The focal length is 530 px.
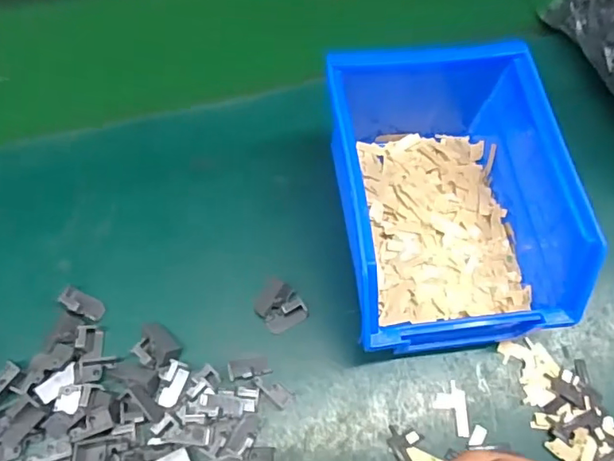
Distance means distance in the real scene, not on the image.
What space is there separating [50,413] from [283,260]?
0.443ft

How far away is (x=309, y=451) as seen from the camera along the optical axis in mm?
256

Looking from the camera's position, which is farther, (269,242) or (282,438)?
(269,242)

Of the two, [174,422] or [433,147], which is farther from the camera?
[433,147]

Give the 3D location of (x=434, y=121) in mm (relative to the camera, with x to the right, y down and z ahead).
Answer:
(79, -67, 328)

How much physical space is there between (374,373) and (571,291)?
103mm

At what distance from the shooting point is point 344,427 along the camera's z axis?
0.262m

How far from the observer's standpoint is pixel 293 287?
28.7 cm

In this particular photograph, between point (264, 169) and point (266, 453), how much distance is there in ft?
0.511

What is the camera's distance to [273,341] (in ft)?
0.902

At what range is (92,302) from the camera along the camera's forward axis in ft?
0.910

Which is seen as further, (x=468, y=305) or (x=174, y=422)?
(x=468, y=305)

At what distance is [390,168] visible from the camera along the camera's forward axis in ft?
1.036

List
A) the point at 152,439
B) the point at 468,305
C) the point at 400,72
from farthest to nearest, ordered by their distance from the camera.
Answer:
the point at 400,72
the point at 468,305
the point at 152,439

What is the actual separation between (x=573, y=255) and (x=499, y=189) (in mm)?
67

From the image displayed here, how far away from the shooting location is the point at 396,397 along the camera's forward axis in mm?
269

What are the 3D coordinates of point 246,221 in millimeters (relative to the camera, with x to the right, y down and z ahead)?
(-34, -5, 302)

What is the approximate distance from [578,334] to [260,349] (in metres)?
0.172

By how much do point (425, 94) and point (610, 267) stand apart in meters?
0.144

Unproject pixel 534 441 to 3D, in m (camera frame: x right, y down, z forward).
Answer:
(0.112, 0.104, 0.264)

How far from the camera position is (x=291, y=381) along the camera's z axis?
0.268m

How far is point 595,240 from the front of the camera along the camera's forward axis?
23.5 cm

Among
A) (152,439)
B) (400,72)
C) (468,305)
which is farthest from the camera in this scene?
(400,72)
